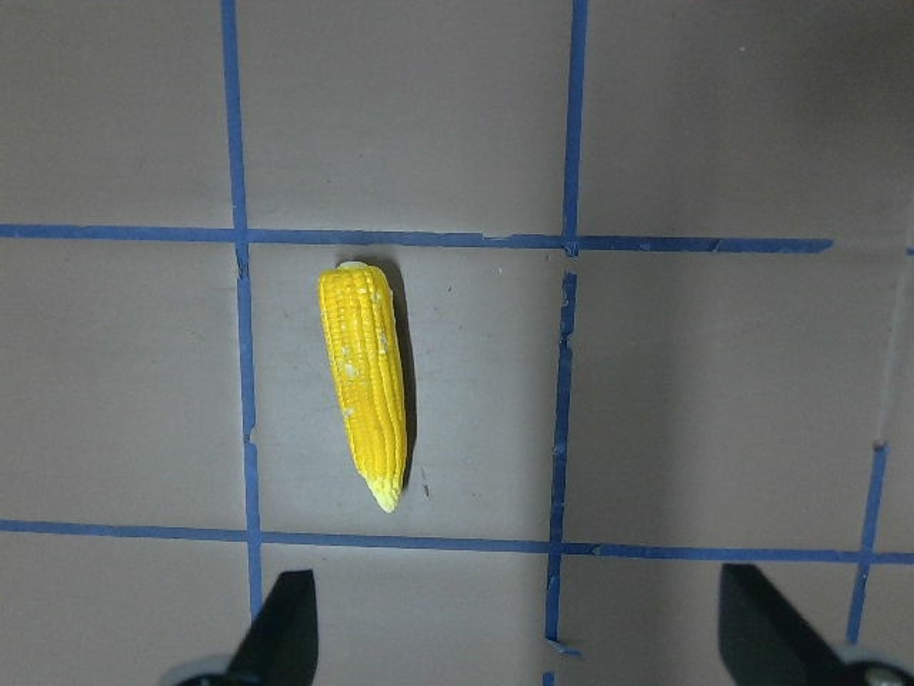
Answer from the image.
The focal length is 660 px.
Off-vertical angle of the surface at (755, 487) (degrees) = 90°
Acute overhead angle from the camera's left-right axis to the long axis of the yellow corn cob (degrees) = 83°
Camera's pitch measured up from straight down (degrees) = 12°
